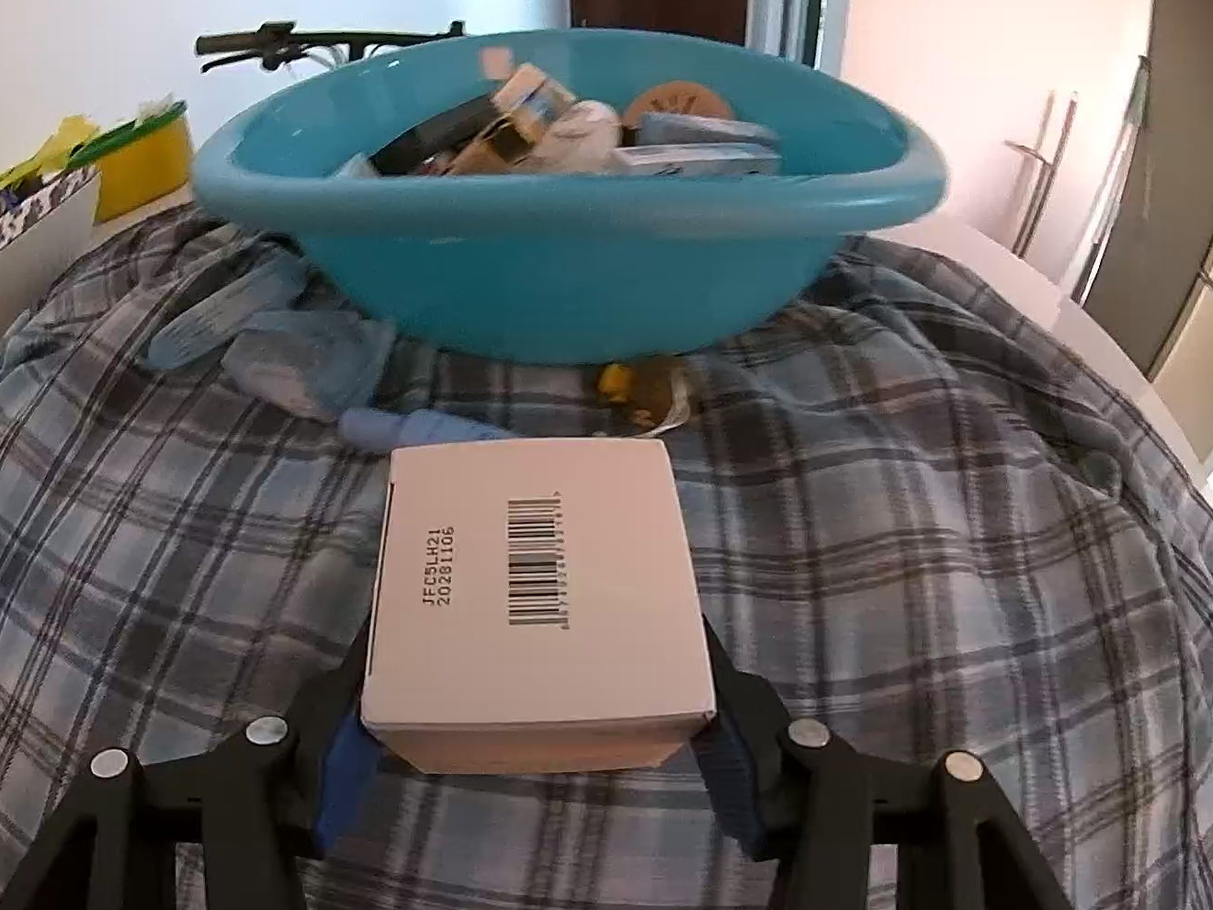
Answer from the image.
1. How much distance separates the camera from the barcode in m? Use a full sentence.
The barcode appears at a camera distance of 0.104 m.
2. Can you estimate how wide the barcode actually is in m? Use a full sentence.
Edge to edge, the barcode spans 0.010 m.
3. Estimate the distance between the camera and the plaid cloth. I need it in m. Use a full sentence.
The distance from the camera to the plaid cloth is 0.157 m.
